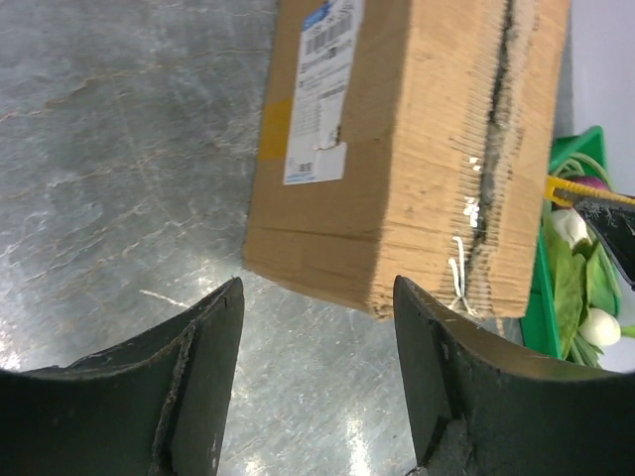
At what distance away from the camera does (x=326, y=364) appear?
40.7 centimetres

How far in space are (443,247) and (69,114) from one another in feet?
0.85

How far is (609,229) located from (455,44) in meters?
0.23

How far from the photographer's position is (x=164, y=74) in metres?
0.29

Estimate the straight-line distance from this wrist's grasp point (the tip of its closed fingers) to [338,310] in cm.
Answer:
26.8

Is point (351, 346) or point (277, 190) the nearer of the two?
point (277, 190)

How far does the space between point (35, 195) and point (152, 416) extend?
252 mm

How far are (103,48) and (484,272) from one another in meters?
0.30

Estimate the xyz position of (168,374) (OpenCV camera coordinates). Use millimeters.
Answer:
(-30, 26, 75)

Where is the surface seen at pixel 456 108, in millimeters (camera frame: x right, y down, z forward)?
(76, -74, 221)

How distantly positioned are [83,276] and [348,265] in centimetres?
19.2

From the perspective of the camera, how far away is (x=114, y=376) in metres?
0.06

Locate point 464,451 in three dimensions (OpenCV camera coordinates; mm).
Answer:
(28, 42, 76)

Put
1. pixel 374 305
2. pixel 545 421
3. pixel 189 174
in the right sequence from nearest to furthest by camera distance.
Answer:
pixel 545 421
pixel 374 305
pixel 189 174

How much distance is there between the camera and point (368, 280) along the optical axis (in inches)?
8.04

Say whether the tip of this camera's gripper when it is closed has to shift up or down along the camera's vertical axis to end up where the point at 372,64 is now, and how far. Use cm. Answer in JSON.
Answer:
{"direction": "up", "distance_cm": 11.9}

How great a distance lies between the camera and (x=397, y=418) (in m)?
0.48

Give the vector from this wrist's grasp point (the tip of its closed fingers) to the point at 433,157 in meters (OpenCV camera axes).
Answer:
(0.063, -0.064, 0.065)

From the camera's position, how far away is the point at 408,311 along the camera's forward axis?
12.3 centimetres

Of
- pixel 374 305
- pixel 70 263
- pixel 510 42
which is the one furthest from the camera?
pixel 70 263

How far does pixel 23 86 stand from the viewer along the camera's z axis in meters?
0.24

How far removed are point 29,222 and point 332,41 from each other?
0.23m

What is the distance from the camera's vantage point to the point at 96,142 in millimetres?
271

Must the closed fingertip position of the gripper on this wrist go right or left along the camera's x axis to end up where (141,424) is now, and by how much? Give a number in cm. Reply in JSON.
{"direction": "left", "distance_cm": 2.8}

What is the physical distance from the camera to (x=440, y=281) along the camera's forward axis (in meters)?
0.23

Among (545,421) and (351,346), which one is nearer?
(545,421)
